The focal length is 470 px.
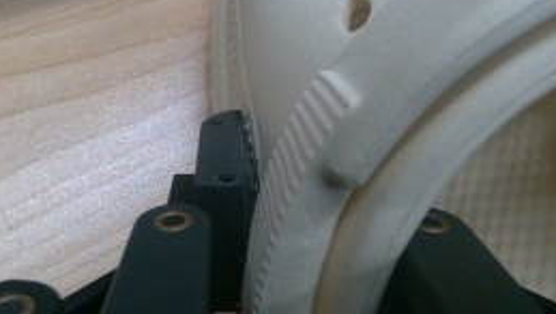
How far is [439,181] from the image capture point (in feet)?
0.227

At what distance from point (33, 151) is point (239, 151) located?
7.5 cm

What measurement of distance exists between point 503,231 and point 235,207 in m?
0.112

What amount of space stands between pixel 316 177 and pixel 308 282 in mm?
17

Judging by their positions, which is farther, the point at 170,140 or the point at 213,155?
the point at 170,140

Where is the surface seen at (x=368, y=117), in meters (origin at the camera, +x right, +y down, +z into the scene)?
(0.012, -0.005, 0.064)

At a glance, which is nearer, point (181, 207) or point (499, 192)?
point (181, 207)

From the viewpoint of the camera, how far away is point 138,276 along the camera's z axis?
0.064 meters

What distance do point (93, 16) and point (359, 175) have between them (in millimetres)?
122

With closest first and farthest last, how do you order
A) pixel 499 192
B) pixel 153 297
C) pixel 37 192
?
pixel 153 297 < pixel 37 192 < pixel 499 192

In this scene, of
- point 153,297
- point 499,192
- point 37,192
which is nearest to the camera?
point 153,297

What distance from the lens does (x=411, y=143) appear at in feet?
0.221

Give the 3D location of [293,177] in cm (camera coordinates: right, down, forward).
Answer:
(0.2, 0.3, 6.9)

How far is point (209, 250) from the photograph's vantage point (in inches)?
2.79

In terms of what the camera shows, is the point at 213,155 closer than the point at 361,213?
No

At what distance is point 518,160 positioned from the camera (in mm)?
160

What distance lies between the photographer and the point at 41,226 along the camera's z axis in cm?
12.7

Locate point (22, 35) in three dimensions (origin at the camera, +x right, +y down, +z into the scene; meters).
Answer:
(-0.081, -0.039, 0.143)

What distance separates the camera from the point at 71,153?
13.5 centimetres

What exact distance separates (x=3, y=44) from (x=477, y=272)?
14.5 cm

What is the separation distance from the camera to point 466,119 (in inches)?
2.62

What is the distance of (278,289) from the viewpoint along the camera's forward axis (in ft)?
0.235

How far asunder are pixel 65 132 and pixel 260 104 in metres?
0.070
